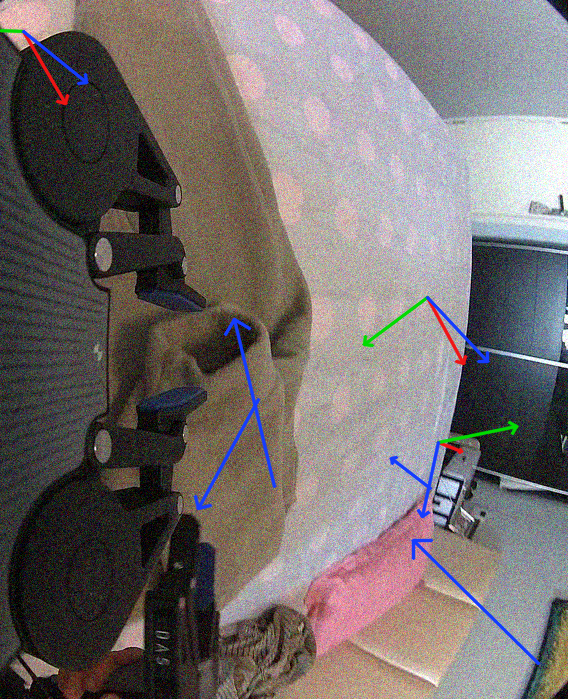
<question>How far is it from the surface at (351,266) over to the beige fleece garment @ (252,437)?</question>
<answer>approx. 359 mm</answer>
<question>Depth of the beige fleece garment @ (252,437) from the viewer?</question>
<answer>approx. 332 mm</answer>
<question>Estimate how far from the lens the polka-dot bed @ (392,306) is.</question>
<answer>approx. 686 mm</answer>
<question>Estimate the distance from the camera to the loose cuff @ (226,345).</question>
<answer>approx. 313 mm</answer>
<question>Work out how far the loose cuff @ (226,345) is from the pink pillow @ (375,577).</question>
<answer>approx. 955 mm</answer>
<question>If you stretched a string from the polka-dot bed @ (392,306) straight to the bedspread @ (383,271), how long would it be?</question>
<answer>approx. 91 mm</answer>
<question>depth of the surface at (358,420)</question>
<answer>approx. 667 mm</answer>
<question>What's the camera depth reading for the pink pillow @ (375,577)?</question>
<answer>approx. 825 mm</answer>
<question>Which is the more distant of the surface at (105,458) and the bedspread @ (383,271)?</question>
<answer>the bedspread @ (383,271)</answer>
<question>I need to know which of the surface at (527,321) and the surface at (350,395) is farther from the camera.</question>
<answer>the surface at (527,321)</answer>
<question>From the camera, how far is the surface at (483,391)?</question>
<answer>approx. 1995 mm</answer>
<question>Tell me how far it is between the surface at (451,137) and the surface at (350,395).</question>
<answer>approx. 1079 mm</answer>
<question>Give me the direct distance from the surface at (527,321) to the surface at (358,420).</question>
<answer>approx. 1884 mm</answer>
